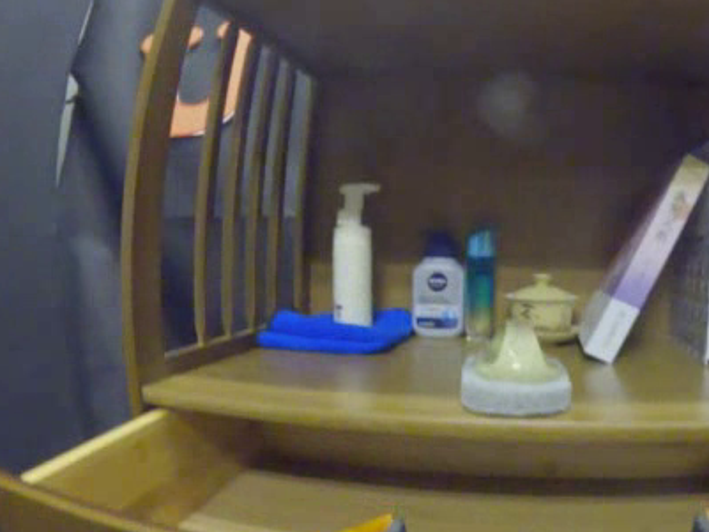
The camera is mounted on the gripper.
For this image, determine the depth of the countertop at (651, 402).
Approx. 35.3 centimeters.

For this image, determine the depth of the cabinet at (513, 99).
Approx. 66.4 centimeters.

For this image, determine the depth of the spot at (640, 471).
Approx. 41.0 centimeters.

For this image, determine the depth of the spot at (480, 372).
Approx. 36.1 centimeters.

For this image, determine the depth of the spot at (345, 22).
Approx. 52.8 centimeters.

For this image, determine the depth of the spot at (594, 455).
Approx. 42.1 centimeters.

